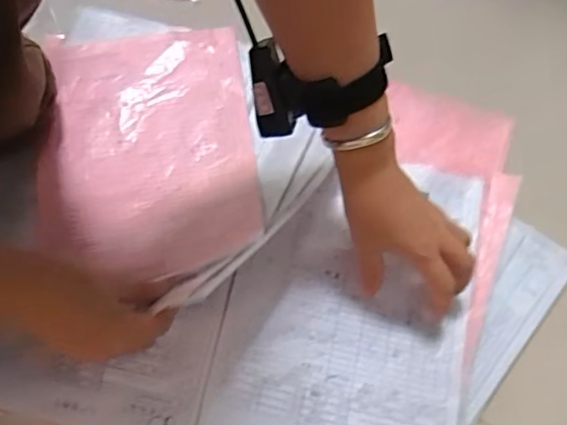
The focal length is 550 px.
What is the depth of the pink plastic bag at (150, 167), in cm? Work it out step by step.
Endpoints: (156, 34), (156, 279)
Real size ≈ 22.9 cm
Size in pixels = 279 - 34 = 245 px
Depth = focal length × real size / size in pixels = 550 × 22.9 / 245 = 51.4 cm
